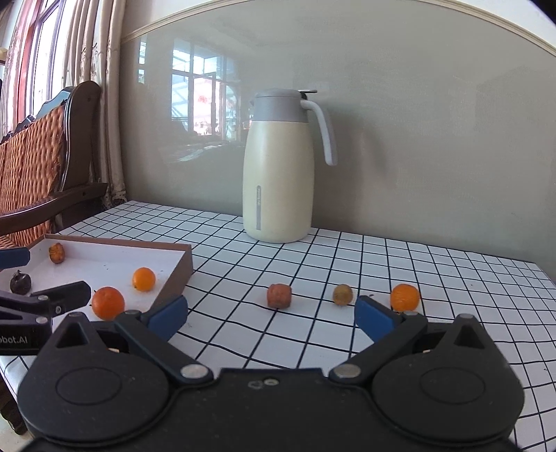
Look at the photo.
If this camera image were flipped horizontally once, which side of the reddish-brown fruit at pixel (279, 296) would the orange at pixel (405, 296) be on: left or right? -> left
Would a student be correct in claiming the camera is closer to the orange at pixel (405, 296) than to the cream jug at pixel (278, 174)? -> yes
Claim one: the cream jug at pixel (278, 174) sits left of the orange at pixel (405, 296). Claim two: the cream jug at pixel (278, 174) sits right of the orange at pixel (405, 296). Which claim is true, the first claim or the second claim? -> the first claim
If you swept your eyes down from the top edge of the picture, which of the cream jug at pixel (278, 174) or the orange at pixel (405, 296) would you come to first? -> the cream jug
